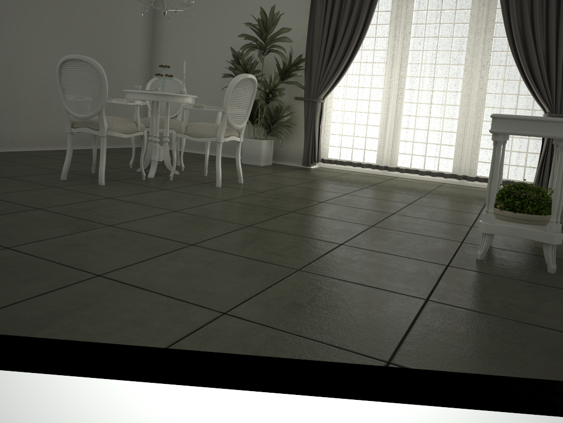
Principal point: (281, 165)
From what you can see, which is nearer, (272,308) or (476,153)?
(272,308)

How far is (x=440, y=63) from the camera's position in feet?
19.5

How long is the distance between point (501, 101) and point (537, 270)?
3.52 m

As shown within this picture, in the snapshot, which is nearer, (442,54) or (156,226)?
(156,226)

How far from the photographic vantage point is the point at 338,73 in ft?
20.5

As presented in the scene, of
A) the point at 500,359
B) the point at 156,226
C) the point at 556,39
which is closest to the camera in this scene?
the point at 500,359

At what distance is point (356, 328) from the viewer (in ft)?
5.49

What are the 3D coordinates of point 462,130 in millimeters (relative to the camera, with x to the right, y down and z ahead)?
(2191, -419, 5871)

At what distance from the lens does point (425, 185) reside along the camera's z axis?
19.2ft

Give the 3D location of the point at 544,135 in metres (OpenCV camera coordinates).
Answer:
(1.35, -0.16, 2.49)

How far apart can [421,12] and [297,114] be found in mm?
2090

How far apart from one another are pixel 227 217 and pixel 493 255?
1661mm

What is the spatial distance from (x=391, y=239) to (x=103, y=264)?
170 centimetres

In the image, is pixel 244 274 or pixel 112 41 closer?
pixel 244 274

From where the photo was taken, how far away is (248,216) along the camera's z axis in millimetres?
3341

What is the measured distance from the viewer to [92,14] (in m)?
6.85

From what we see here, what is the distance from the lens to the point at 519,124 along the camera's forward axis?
8.33ft

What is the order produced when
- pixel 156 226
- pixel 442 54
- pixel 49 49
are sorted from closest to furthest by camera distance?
pixel 156 226, pixel 442 54, pixel 49 49

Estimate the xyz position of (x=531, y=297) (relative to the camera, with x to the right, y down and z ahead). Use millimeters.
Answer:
(1104, 579, 2140)

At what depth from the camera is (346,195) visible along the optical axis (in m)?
4.57

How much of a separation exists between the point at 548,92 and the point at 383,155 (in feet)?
6.52

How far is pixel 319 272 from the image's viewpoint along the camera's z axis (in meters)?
2.24

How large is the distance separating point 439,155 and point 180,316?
16.2 ft
